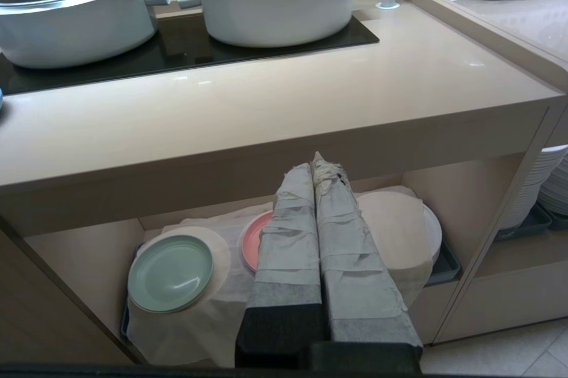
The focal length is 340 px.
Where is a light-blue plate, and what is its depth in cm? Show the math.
Position in the image: (172, 268)
Endpoints: (129, 274), (211, 274)
Span in the image = 211 − 129 = 82 px
Real span ≈ 18.8 cm
Depth = focal length × real span / span in the image = 340 × 18.8 / 82 = 78.0 cm
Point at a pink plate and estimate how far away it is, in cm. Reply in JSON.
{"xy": [247, 239], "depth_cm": 80.8}
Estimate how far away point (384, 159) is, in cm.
47.6
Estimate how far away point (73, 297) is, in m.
0.57
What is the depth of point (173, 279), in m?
0.76
